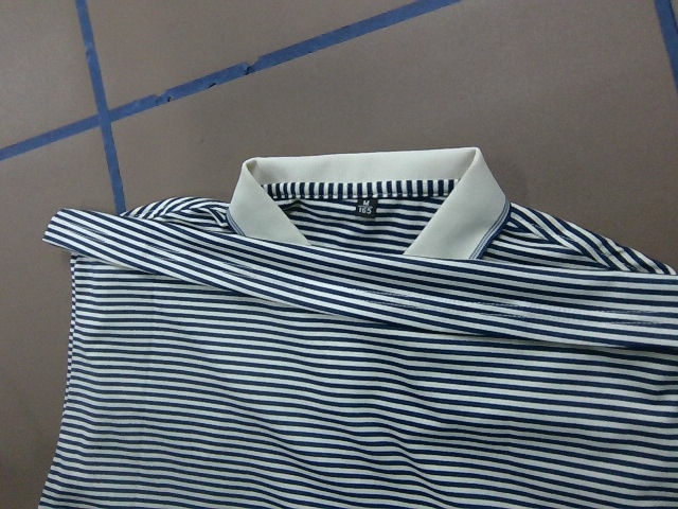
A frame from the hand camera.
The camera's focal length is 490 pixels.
How far does the camera sit from the spot at [128, 457]?
A. 15 inches
B. 29 inches
C. 7 inches
A

Could you estimate how far the spot at [469, 71] is from the camera?
A. 4 inches
B. 7 inches
C. 13 inches
D. 2 inches
C

Report the point-to-point distance between the spot at [598, 232] and the spot at [469, 71].
A. 5 inches
B. 11 inches
C. 22 inches
A

Report the depth value at the spot at [346, 398].
A. 8 inches
B. 13 inches
C. 5 inches
B

